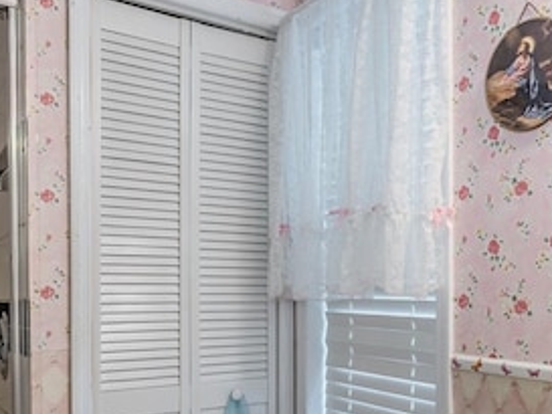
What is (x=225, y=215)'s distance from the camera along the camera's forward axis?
226 cm

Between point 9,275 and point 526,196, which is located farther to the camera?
point 9,275

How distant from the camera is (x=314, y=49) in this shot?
2.10 metres

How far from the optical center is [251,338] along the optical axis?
88.4 inches

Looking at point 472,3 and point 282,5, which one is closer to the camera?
point 472,3

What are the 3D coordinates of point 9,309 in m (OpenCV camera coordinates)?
(-0.77, 0.31, 1.95)

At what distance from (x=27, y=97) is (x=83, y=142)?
181mm

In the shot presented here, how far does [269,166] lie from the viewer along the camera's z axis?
2.25 meters

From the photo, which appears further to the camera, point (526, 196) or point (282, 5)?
point (282, 5)

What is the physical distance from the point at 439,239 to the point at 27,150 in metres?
1.17

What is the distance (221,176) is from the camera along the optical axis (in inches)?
89.0

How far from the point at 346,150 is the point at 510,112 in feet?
1.76

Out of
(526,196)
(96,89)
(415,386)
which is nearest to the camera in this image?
(526,196)

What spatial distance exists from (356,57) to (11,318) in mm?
1235

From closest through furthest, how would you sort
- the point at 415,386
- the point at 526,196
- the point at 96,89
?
the point at 526,196, the point at 415,386, the point at 96,89

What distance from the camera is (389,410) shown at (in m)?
1.83

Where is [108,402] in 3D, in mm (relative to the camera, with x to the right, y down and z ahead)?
(-509, 611, 1978)

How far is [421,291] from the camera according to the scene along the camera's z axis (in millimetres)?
1555

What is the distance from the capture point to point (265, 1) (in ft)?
7.64

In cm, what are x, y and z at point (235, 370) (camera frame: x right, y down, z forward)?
(-14, 58, 220)

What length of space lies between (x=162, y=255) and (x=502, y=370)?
1168 millimetres

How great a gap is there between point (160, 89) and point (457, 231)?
1.12 m

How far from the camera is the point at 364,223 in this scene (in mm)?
1744
